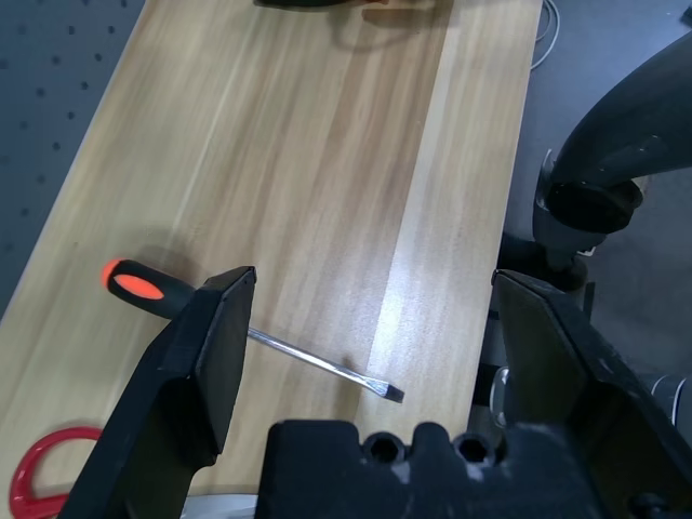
camera to the point at <62, 250> distance pls
Report lengths in millimetres. A rough figure will do. Use a full sentence.
The camera's distance to the point at <62, 250> comes out to 272 mm.
camera to the point at <305, 16> distance pls
Report lengths in millimetres. A rough figure will do. Use a full sentence.
The camera's distance to the point at <305, 16> comes out to 292 mm.
camera to the point at <372, 70> distance pls
Report lengths in millimetres. A rough figure will do. Use a full sentence.
The camera's distance to the point at <372, 70> comes out to 269 mm.
camera to the point at <686, 412> distance pls
Report lengths in millimetres. A rough figure will do. Use a full sentence.
The camera's distance to the point at <686, 412> comes out to 219 mm.
camera to the point at <199, 306> distance pls
Report lengths in millimetres. A rough figure will do. Use a full sentence.
The camera's distance to the point at <199, 306> comes out to 99 mm.
camera to the point at <530, 168> distance pls
Report lengths in millimetres. A rough figure will do. Use a full sentence.
The camera's distance to the point at <530, 168> comes out to 809 mm.
Please tell me the depth of the point at <257, 468> as seen from the camera. Report lengths in millimetres. A rough figure will do. Use a full sentence.
The point at <257, 468> is at a depth of 210 mm.
Next, the distance between the point at <199, 306> and the point at <686, 412>. Report lengths in millimetres. A rough figure will do. Use a full sentence.
The point at <199, 306> and the point at <686, 412> sit about 251 mm from each other.
